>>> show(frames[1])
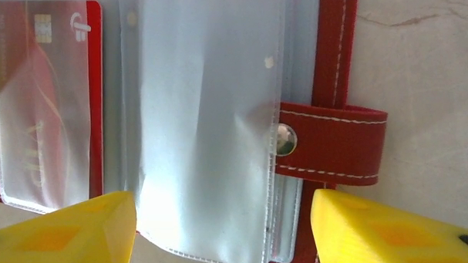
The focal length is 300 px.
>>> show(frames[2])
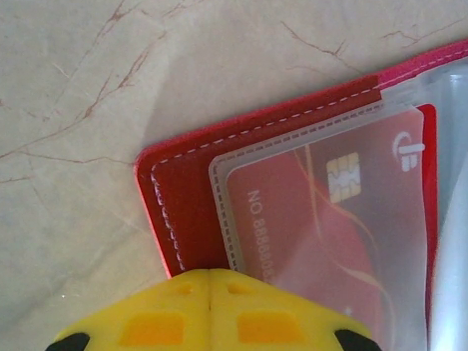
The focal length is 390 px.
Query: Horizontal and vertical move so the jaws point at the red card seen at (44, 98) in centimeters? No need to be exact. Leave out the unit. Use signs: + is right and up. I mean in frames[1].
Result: -7, +2
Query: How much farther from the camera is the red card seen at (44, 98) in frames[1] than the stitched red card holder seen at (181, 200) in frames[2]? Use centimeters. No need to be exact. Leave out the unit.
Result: 4
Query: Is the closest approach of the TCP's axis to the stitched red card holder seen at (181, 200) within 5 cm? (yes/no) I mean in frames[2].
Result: Yes
